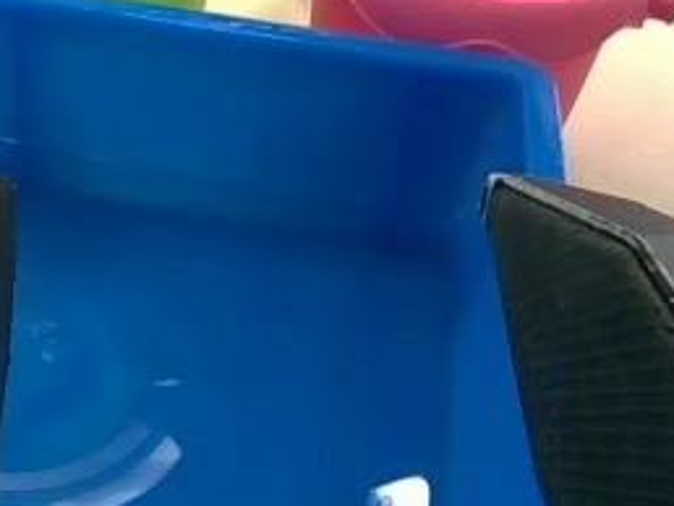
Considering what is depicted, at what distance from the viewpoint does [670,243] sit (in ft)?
0.247

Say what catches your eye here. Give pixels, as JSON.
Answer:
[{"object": "tub", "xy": [137, 82]}]

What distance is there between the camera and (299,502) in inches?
9.79

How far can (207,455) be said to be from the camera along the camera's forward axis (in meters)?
0.253

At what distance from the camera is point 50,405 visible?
0.255m

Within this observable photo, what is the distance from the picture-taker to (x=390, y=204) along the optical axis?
0.310 meters

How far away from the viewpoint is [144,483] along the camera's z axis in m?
0.242

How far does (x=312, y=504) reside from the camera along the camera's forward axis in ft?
0.816
